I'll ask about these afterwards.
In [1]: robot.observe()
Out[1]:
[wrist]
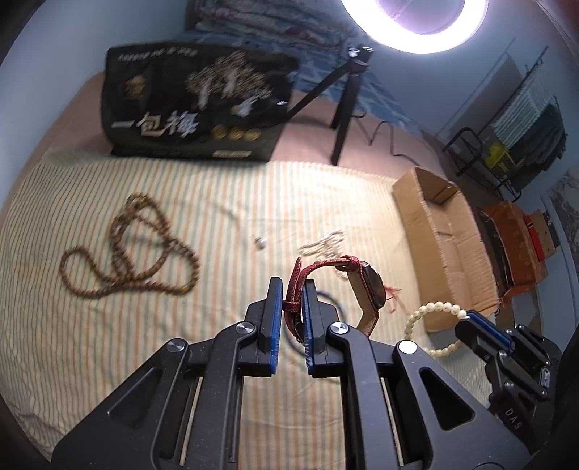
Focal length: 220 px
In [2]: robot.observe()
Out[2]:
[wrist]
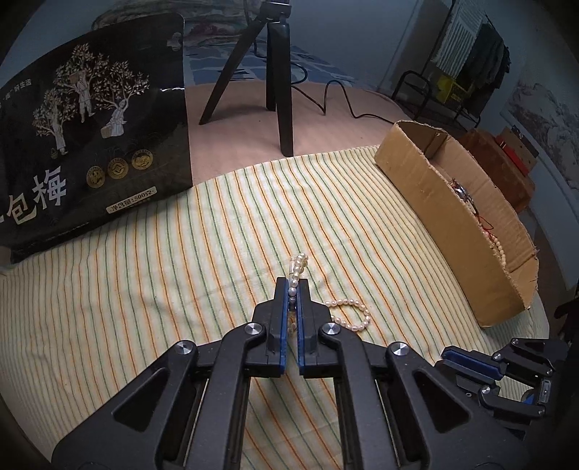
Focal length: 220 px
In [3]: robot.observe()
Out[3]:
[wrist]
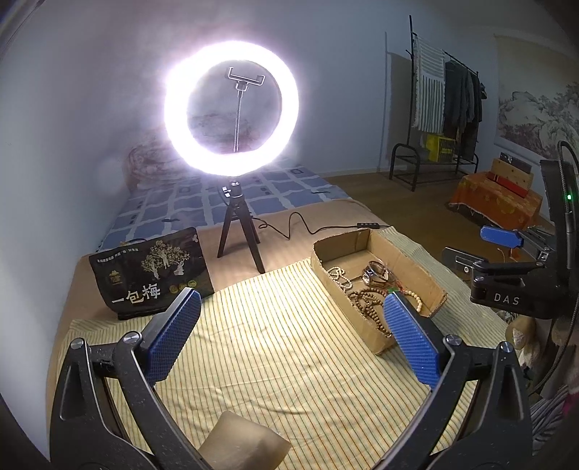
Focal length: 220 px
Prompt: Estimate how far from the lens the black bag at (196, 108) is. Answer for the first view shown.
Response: I'd say 21.1 centimetres.

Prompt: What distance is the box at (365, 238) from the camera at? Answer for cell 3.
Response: I'd estimate 51.8 centimetres.

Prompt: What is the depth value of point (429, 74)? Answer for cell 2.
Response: Its depth is about 158.2 centimetres.

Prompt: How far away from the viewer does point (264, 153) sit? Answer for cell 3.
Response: Point (264, 153) sits about 42.4 centimetres away.

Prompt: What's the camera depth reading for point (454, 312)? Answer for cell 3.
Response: 34.5 centimetres or so.

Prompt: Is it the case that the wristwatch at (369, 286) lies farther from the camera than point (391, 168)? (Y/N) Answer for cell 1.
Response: N.

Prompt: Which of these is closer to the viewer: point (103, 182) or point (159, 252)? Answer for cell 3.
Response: Point (159, 252), I think.

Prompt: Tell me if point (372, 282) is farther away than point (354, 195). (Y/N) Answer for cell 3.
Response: N.

